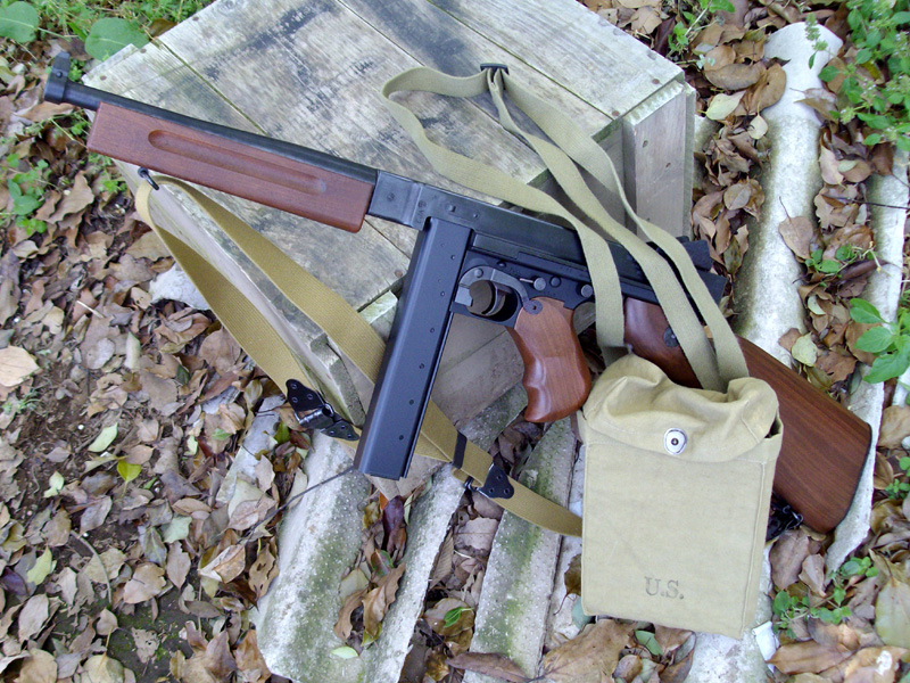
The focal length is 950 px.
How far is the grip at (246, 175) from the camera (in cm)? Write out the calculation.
Opposite edges: (94, 125), (367, 209)
Real size ≈ 22.7 cm
Size in the image = √((367 − 94)² + (209 − 125)²) = 286 px
Depth = focal length × real size / size in the image = 950 × 22.7 / 286 = 75.4 cm
